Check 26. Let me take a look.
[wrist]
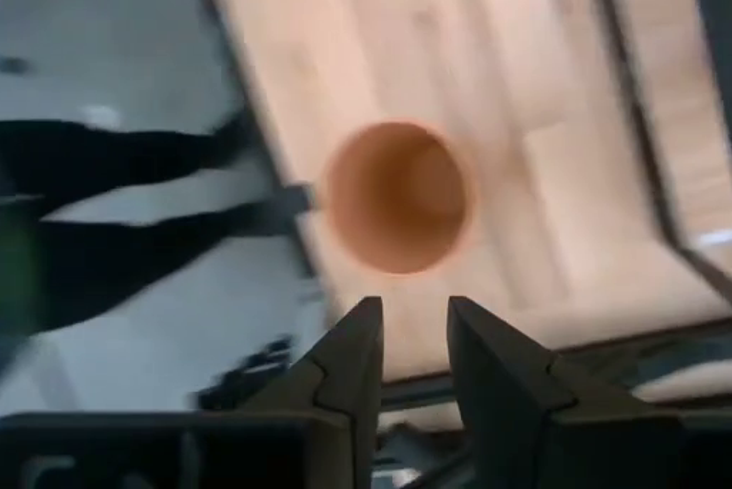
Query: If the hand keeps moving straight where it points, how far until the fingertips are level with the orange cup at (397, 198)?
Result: About 23.0 cm, forward only.
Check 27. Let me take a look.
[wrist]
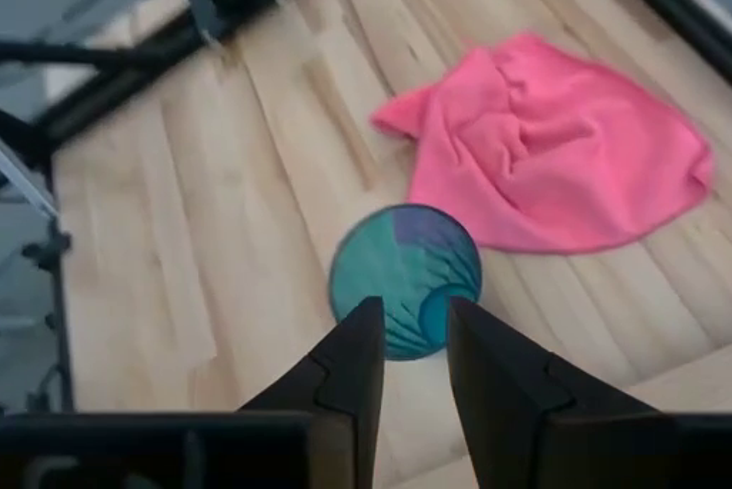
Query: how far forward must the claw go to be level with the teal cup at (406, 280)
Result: Close to 14.3 cm.
